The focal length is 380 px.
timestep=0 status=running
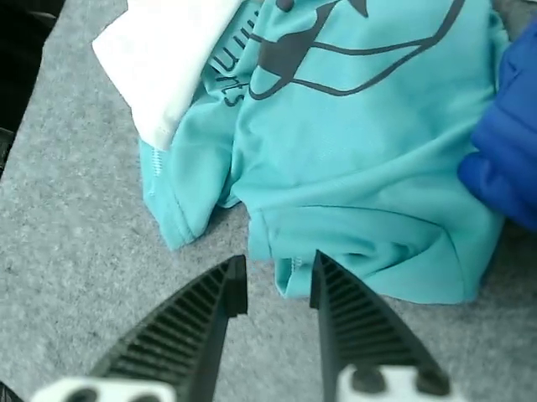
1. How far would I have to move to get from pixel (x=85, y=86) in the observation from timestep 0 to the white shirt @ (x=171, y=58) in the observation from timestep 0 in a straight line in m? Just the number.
0.133
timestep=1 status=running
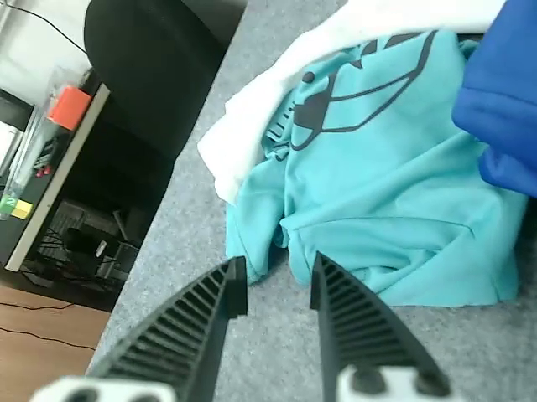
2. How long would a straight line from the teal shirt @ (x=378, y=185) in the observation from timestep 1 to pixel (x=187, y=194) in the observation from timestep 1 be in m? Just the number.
0.264
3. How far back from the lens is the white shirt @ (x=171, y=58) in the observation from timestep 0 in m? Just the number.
0.226
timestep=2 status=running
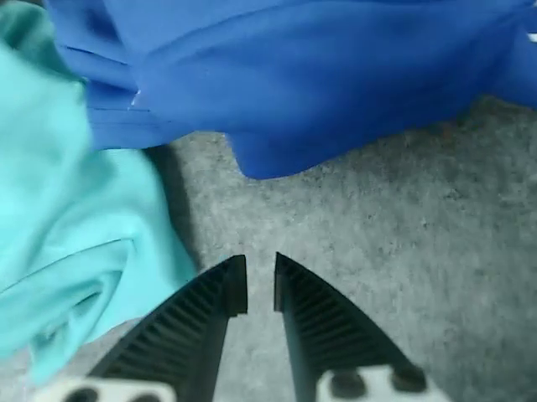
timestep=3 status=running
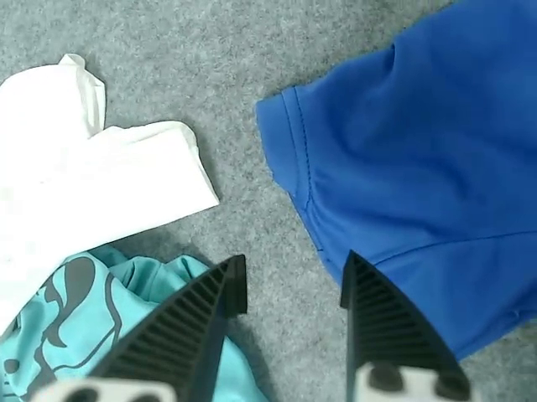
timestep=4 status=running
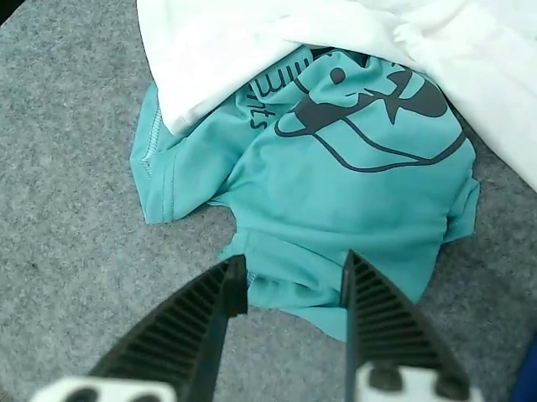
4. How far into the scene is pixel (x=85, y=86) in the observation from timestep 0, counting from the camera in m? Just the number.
0.319
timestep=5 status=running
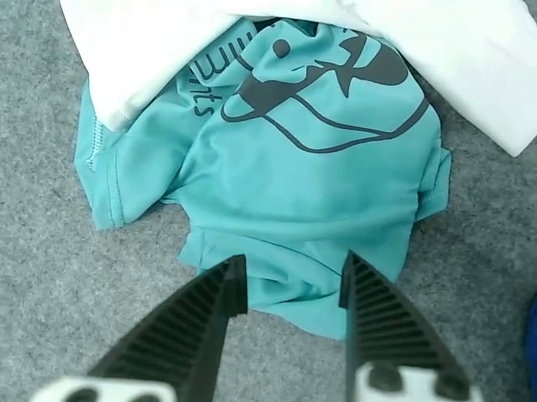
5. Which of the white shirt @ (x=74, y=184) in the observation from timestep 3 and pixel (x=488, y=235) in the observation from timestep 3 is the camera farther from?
white shirt @ (x=74, y=184) in the observation from timestep 3
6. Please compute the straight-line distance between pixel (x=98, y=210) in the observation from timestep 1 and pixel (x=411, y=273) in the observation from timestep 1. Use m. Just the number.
1.782
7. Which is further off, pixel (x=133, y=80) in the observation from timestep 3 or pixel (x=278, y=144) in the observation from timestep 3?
pixel (x=133, y=80) in the observation from timestep 3
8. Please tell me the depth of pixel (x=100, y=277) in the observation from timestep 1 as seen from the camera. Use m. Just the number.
1.472
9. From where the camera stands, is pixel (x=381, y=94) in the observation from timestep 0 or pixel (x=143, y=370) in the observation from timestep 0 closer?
pixel (x=143, y=370) in the observation from timestep 0
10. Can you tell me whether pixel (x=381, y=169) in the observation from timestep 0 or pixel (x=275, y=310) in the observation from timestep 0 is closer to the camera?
pixel (x=381, y=169) in the observation from timestep 0
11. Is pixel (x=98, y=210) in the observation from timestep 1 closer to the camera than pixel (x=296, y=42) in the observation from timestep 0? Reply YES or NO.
NO
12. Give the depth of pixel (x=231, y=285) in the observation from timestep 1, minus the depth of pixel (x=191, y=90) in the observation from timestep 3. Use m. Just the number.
-0.146
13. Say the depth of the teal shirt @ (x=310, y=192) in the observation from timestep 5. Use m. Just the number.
0.215
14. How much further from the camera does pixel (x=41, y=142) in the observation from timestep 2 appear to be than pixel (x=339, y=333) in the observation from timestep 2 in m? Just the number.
0.069
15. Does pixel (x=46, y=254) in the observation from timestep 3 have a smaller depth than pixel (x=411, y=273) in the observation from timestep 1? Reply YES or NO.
NO
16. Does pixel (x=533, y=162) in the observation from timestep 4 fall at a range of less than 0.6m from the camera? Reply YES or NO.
YES
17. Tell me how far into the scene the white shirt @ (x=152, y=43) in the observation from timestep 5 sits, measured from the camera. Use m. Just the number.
0.215
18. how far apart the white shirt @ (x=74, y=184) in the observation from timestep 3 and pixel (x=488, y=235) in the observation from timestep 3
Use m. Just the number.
0.247
